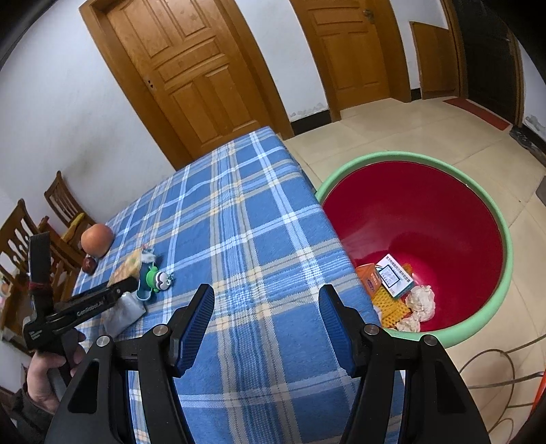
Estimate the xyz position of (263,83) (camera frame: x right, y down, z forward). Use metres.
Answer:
(-0.032, -1.063, 1.215)

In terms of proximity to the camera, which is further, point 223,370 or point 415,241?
point 415,241

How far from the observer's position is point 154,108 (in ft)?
4.144

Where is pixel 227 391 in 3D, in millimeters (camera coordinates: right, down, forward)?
(-31, 117, 123)

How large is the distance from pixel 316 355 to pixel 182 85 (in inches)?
71.76

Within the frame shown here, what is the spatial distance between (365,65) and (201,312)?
2224 mm

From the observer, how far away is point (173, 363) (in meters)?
0.061

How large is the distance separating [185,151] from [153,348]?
187.6cm

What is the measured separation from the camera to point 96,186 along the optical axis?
4.496ft

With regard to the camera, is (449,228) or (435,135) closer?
(449,228)

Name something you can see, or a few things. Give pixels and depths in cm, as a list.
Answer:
- wrapper (128, 267): 21.6 cm

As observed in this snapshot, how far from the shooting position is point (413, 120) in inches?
47.30

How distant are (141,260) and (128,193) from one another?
5.706 ft

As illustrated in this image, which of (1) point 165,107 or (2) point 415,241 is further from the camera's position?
(1) point 165,107

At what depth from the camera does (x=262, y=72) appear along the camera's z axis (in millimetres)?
1155

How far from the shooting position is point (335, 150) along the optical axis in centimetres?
124.7

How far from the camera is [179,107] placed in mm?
1373

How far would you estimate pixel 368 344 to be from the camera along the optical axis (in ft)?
0.220
